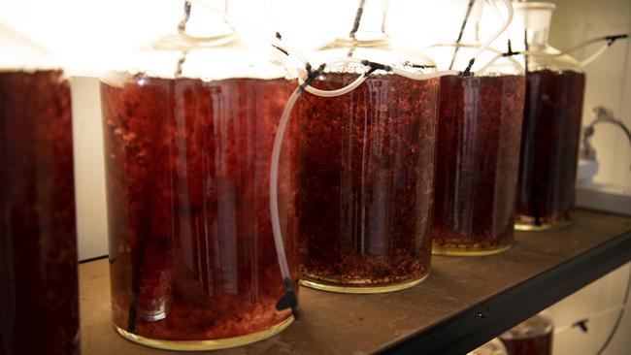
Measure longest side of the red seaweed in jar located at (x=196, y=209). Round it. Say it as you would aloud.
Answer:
Thirteen inches.
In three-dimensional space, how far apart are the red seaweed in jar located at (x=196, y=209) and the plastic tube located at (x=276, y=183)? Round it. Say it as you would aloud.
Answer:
Four inches.
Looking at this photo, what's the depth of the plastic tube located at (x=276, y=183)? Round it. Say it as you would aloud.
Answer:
Forty-five inches.
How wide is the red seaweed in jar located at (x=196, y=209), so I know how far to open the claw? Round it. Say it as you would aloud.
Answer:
Nine inches.
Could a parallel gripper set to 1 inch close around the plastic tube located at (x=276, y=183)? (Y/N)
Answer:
Y.
